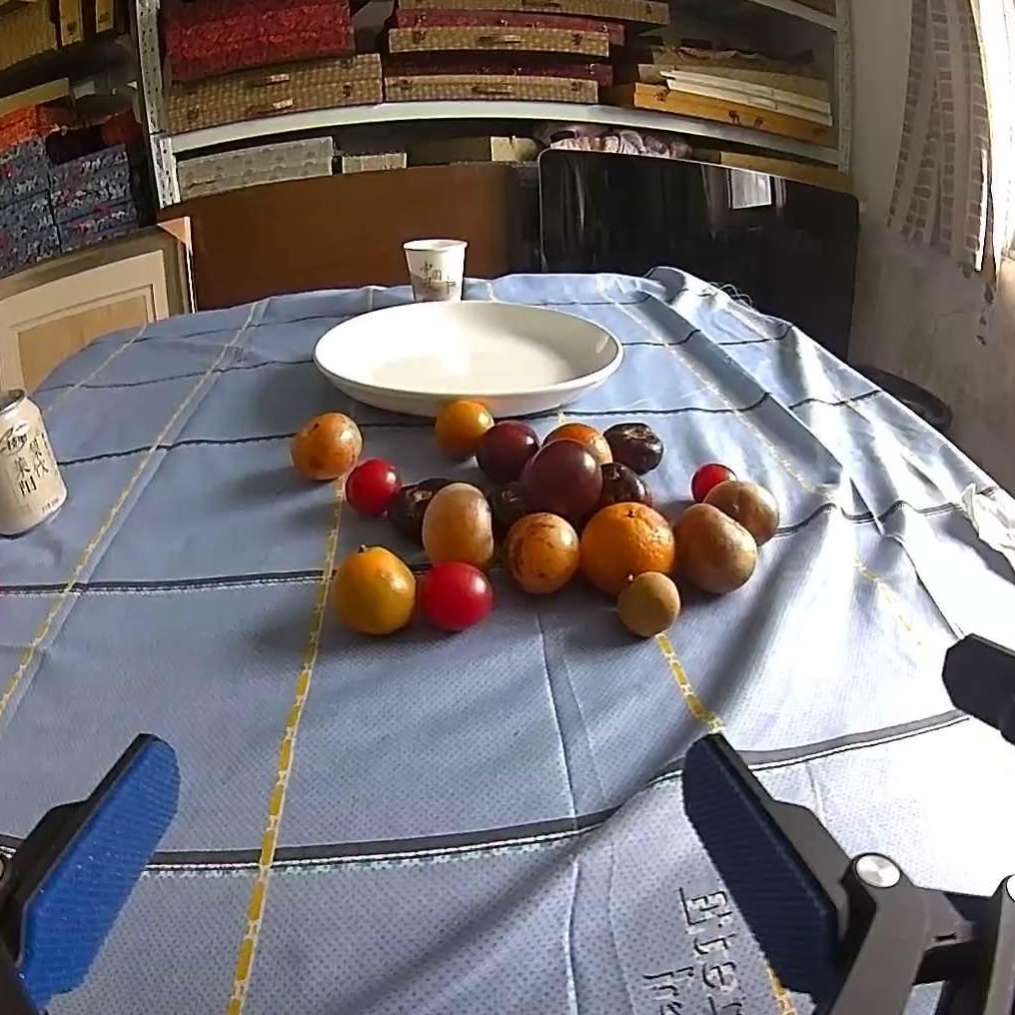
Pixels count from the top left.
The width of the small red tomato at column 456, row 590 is 3.2 centimetres.
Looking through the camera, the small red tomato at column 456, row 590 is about 26.9 centimetres away.
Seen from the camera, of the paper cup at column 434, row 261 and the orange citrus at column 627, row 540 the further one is the paper cup.
